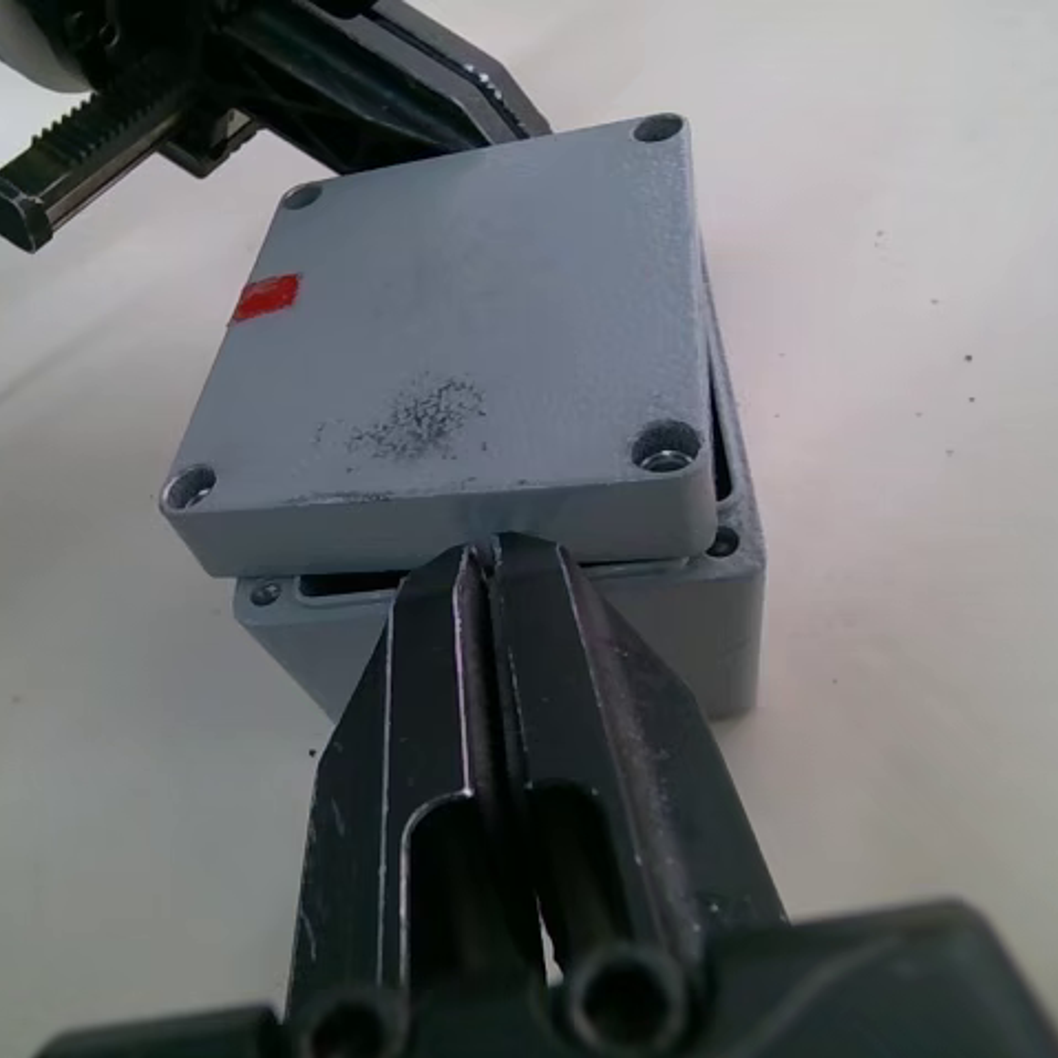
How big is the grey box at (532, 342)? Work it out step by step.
Physical size ≈ 6.6 cm
Edge pixels: (220, 356), (707, 335)
Apparent size = √((707 - 220)² + (356 - 335)²) = 487 px
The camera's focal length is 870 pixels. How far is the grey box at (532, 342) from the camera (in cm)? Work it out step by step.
Depth = focal length × physical size / apparent size = 870 × 6.6 / 487 = 11.8 cm
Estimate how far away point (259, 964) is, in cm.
12.7
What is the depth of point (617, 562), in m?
0.10
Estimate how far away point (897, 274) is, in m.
0.19
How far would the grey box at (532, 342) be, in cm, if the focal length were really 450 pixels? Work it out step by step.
Depth = focal length × physical size / apparent size = 450 × 6.6 / 487 = 6.1 cm
